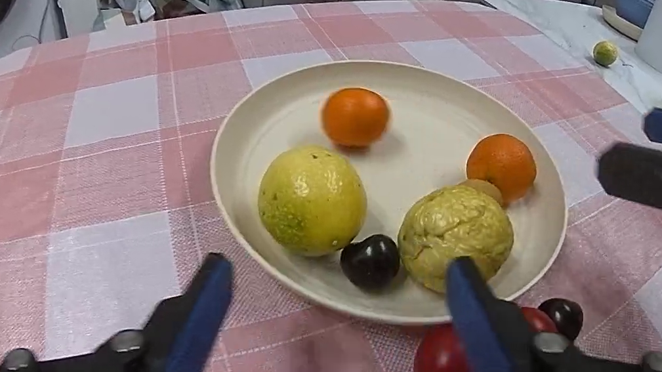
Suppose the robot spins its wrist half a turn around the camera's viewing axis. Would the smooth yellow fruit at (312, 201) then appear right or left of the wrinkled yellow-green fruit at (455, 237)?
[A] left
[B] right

B

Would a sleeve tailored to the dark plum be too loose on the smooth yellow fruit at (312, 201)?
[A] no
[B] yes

A

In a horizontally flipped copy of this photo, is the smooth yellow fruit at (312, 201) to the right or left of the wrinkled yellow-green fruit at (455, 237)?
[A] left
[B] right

B

